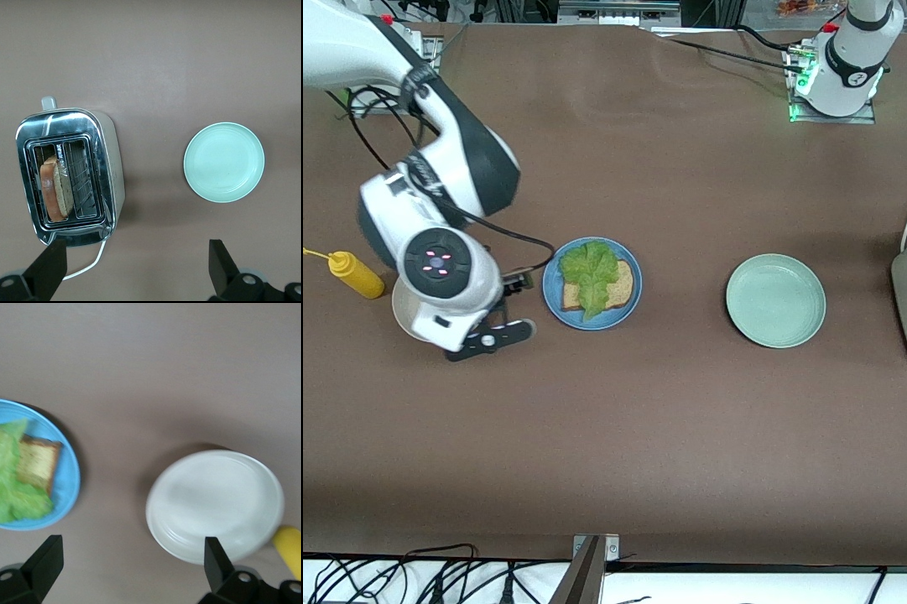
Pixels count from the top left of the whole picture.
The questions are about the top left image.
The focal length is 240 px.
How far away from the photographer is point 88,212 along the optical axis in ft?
1.445

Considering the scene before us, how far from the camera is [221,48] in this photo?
22.50 inches

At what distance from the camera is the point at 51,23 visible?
0.562m

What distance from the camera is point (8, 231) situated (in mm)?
623

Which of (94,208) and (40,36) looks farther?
(40,36)

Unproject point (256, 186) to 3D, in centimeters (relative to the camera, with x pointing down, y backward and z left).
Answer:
(9.2, -61.4, -27.1)

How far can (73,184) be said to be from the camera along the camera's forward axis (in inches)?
17.83

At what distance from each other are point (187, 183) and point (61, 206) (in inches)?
12.65

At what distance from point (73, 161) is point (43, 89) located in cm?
23.1

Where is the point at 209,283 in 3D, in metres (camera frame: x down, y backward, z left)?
(0.360, -0.646, -0.158)

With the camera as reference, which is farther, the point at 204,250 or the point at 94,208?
the point at 204,250

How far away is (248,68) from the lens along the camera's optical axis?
0.578 metres

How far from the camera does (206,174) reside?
1.979 feet

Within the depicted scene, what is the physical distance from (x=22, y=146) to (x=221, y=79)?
0.453 metres

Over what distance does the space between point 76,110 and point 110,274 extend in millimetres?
461

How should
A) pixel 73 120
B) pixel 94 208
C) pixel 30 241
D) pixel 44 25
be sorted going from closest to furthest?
pixel 73 120, pixel 94 208, pixel 44 25, pixel 30 241

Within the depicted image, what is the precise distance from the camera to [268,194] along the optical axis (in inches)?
24.30
